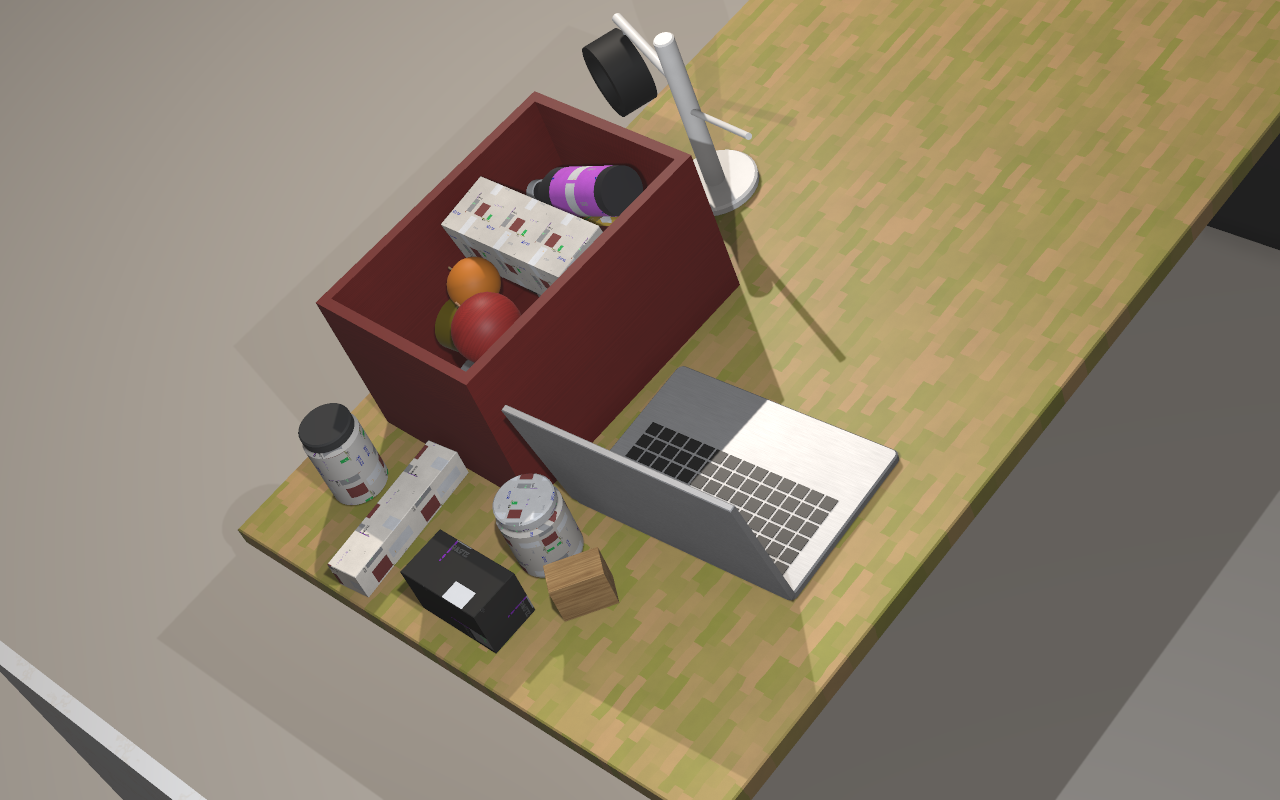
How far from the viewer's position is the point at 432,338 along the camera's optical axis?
251.3cm

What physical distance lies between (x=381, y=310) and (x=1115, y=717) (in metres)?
1.19

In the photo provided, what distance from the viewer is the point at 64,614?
11.760 ft

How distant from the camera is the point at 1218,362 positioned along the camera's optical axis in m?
3.21

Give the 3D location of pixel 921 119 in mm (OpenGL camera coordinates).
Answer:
(352, 351, -2596)

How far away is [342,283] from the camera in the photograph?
237.8 cm

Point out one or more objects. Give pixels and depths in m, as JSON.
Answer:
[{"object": "jar", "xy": [343, 454], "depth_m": 2.385}]

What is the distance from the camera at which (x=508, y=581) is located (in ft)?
7.29

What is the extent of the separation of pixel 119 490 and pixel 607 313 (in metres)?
1.69

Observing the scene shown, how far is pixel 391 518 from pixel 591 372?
28.3cm

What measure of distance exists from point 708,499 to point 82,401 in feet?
7.20

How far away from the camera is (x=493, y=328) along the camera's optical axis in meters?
2.32

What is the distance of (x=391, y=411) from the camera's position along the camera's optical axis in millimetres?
2485

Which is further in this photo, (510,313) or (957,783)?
(957,783)

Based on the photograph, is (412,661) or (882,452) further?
(412,661)

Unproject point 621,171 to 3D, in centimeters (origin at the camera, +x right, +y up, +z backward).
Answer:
(-2.1, 26.2, -237.6)

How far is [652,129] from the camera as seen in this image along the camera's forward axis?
273.4 centimetres
